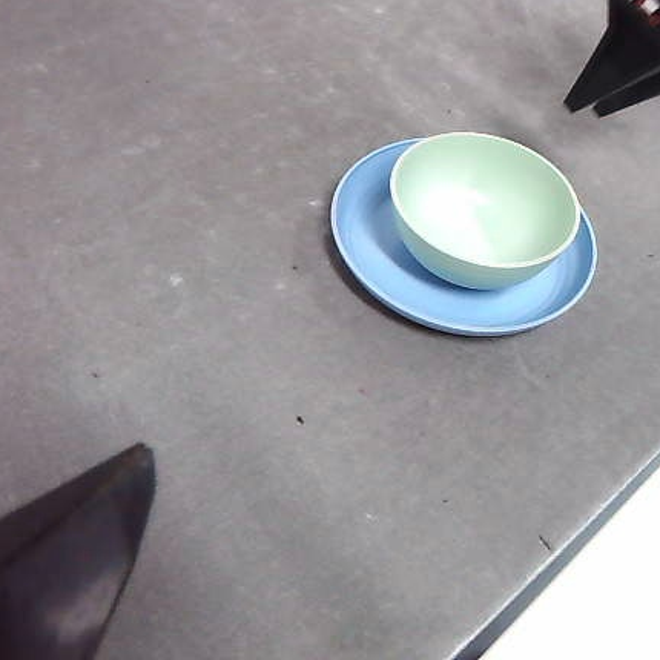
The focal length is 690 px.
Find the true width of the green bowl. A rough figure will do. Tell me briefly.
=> About 5 inches.
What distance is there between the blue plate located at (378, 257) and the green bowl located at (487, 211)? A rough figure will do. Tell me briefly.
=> 4 inches
